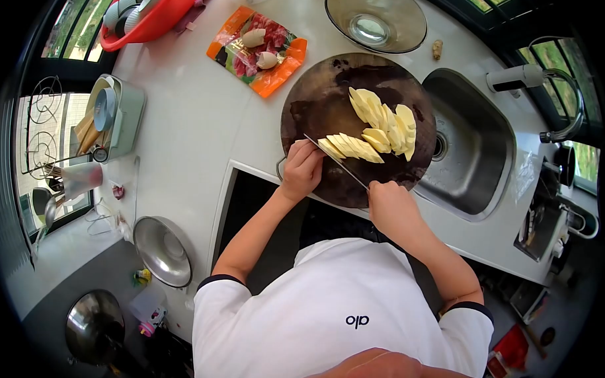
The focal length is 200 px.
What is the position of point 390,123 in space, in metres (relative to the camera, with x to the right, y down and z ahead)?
(0.166, -0.125, 0.348)

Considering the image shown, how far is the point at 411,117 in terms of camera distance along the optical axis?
1.158 ft

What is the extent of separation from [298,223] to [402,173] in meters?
0.37

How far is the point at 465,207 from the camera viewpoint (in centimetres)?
59.3

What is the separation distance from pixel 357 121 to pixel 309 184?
0.16 m

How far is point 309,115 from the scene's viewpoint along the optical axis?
1.269ft

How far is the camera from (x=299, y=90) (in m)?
0.37

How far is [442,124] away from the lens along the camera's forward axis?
1.922 ft

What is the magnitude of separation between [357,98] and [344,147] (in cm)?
10.3

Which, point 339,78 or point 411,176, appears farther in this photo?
point 411,176

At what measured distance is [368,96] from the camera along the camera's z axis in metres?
0.35

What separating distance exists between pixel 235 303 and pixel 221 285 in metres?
0.05

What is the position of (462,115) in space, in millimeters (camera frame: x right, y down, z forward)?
(608, -282, 559)

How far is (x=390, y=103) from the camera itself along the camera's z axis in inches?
14.27

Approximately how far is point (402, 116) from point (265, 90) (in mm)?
294

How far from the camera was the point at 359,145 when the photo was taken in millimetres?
364

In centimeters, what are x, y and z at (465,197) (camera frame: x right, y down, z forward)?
(62.4, 3.3, 59.3)

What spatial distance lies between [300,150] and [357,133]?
127 mm

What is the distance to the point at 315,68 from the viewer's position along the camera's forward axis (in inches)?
14.07
